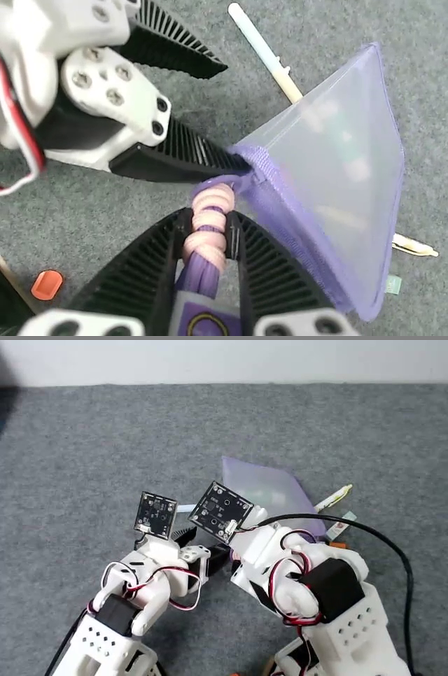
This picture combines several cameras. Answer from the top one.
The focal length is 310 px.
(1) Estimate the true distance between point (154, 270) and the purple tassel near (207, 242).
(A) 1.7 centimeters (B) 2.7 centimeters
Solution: (B)
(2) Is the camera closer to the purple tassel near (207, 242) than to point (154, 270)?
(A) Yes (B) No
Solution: (B)
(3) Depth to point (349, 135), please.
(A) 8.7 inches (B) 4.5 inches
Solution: (A)
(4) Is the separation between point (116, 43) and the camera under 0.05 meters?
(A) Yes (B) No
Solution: (B)
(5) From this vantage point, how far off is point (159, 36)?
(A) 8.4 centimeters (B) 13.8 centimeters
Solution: (B)
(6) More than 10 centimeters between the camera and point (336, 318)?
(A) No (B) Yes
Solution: (A)
